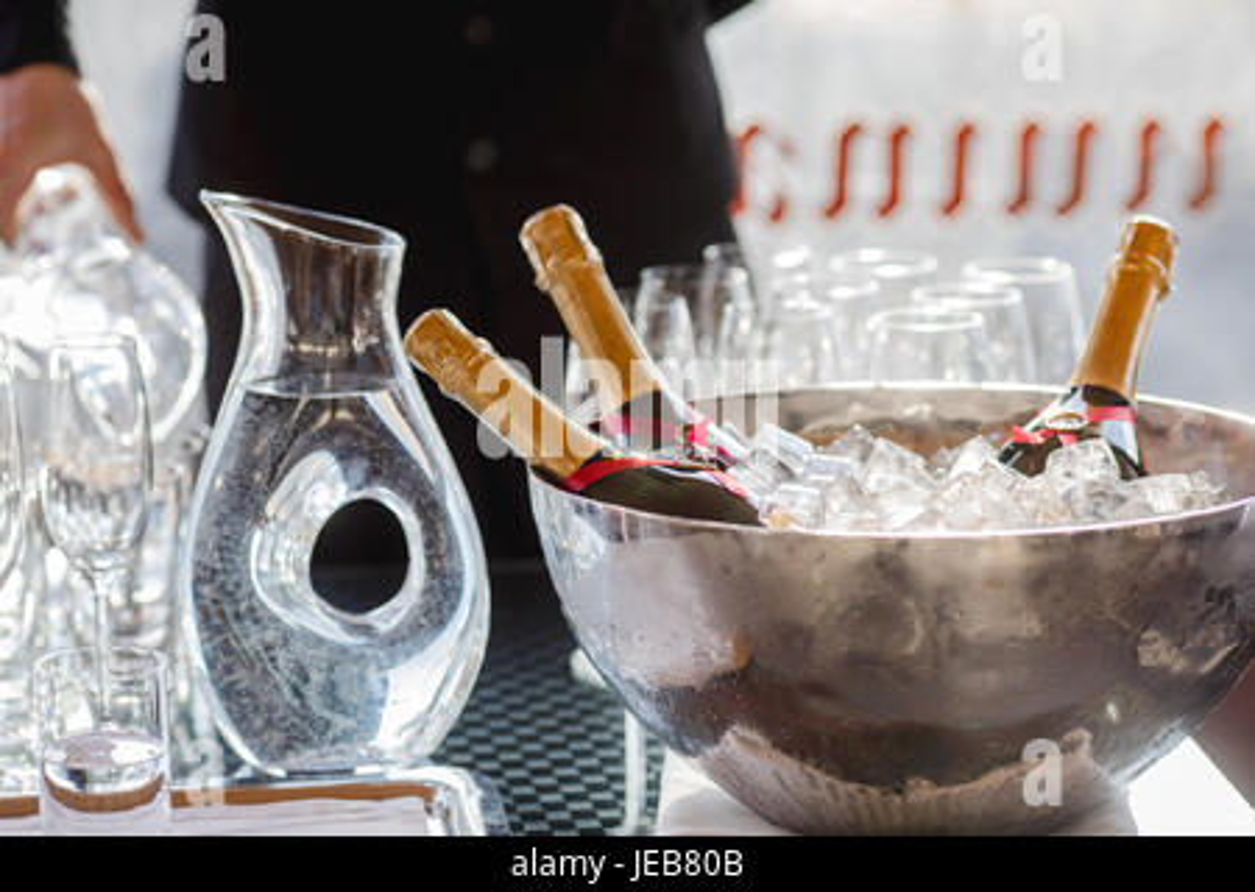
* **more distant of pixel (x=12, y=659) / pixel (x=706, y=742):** pixel (x=12, y=659)
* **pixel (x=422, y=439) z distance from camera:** 124 centimetres
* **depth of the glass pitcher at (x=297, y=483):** 122 centimetres
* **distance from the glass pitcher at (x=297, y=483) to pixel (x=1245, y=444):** 45 centimetres
